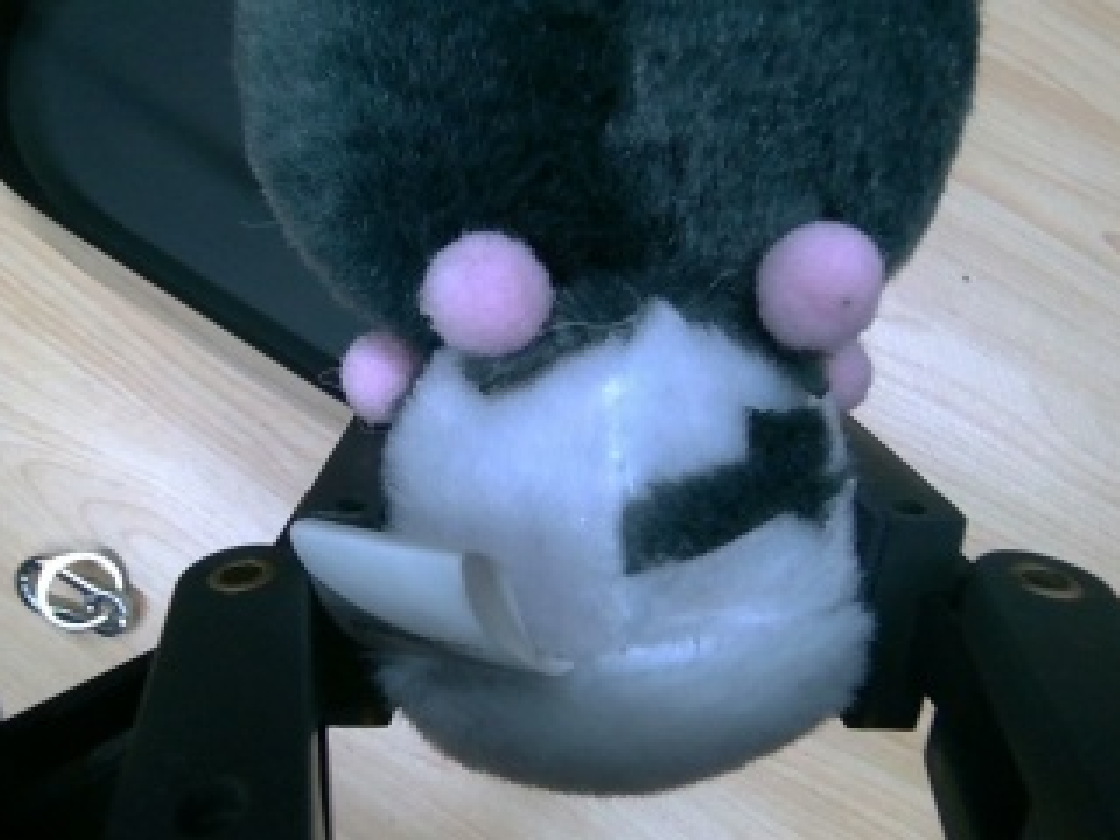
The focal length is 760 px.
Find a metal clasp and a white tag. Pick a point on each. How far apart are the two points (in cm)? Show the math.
Metal clasp: at (85, 568), depth ≈ 29.7 cm
White tag: at (432, 593), depth ≈ 6.7 cm
Gap across the image ≈ 17.1 cm
Depth gap = 29.7 − 6.7 = 23.0 cm
Straight-line distance = √(gap across the image² + depth gap²) = √(17.1² + 23.0²) = 28.7 cm
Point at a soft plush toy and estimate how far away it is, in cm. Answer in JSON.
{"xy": [600, 187], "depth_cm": 6.6}
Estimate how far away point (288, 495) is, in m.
0.292
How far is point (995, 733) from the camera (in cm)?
6.0
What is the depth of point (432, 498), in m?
0.077
